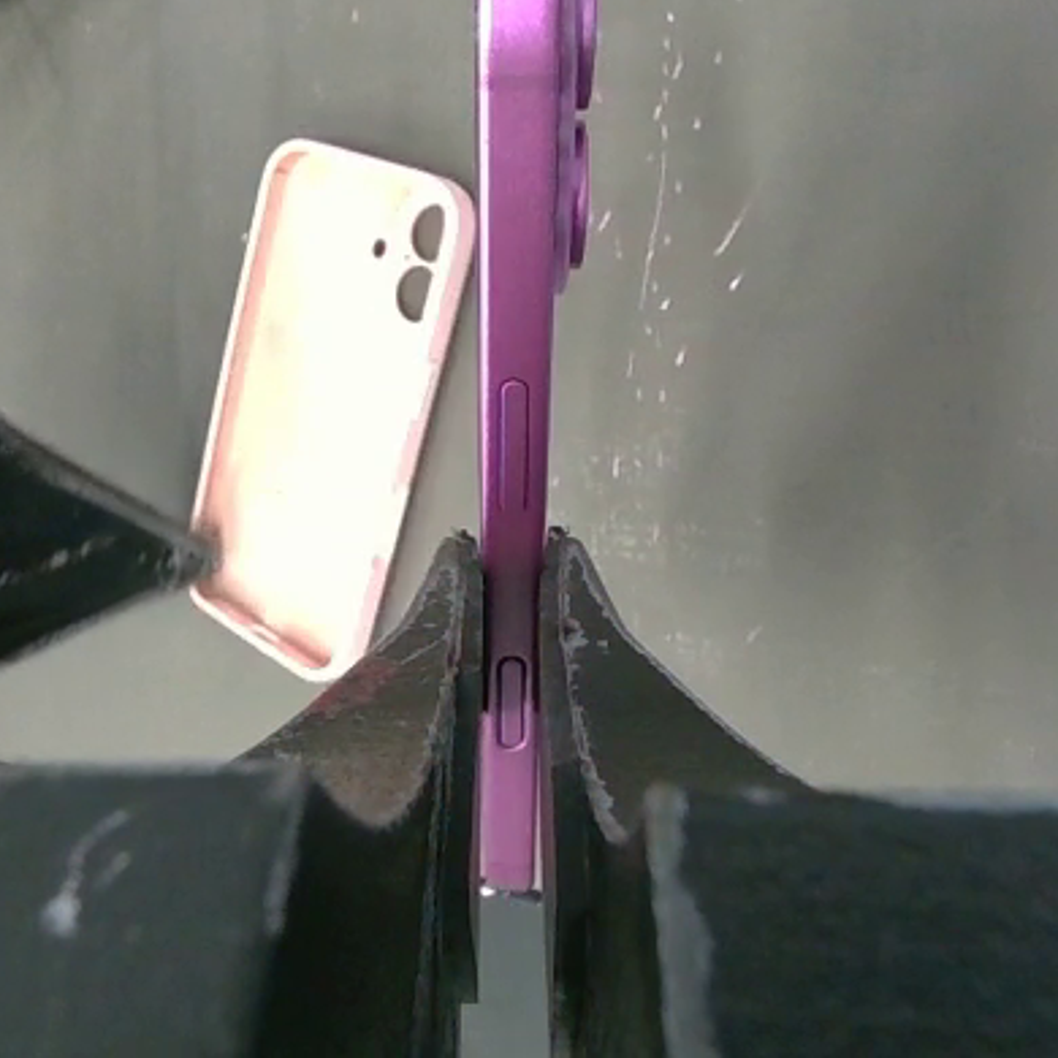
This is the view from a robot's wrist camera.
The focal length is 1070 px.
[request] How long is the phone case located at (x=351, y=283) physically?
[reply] Approx. 0.155 m
